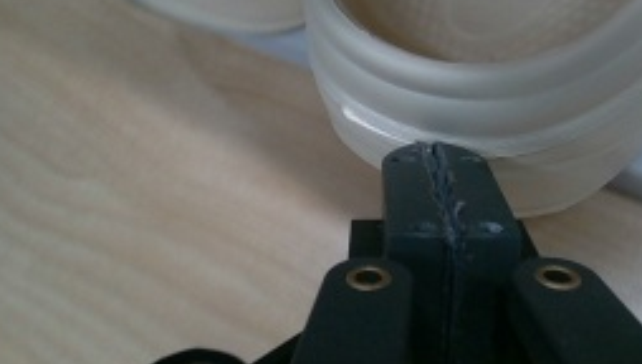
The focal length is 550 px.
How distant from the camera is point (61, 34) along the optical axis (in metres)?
0.222

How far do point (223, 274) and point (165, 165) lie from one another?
0.144 feet

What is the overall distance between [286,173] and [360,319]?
0.108 metres

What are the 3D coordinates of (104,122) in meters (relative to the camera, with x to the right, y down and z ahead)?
(-0.074, -0.021, 0.198)

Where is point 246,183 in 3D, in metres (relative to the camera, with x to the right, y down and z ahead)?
(-0.022, 0.000, 0.172)

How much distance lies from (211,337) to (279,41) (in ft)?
0.303

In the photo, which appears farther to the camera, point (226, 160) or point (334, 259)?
point (226, 160)

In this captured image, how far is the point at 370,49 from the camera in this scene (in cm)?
9.6

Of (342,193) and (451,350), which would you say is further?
(342,193)

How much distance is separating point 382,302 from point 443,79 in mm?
43

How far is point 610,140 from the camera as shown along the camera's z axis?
3.70 inches

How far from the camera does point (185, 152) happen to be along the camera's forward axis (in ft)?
0.601

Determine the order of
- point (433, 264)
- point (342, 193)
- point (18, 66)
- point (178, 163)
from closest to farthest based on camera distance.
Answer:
point (433, 264) → point (342, 193) → point (178, 163) → point (18, 66)

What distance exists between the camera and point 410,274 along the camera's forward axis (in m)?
0.078

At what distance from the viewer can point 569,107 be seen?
0.094 metres

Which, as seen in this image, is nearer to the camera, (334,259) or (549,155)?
(549,155)

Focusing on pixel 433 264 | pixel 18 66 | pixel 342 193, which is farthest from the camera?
pixel 18 66

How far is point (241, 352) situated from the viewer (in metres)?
0.152

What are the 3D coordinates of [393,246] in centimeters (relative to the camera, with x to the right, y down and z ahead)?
(1.0, 0.9, 7.8)

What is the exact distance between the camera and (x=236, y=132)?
0.181m

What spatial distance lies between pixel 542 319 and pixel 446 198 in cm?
2.8

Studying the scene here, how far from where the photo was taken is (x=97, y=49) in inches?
8.41

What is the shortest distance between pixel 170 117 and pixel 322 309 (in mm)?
139
